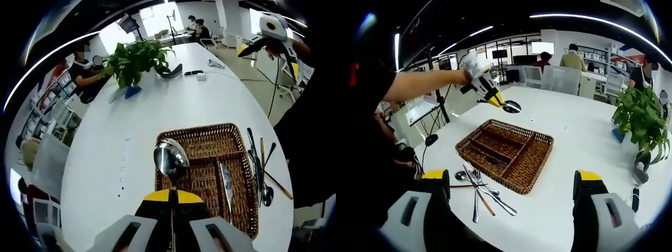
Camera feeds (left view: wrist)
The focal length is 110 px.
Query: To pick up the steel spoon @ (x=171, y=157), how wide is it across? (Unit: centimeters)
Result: Around 5.3 centimeters.
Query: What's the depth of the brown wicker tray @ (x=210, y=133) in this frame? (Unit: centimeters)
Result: Around 35.2 centimeters.
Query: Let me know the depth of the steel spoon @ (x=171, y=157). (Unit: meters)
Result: Around 0.136 meters.
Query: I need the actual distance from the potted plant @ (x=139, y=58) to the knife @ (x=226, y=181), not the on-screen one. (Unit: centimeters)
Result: Around 58.6 centimeters.
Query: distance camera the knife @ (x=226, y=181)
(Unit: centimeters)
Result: Around 26.6 centimeters.
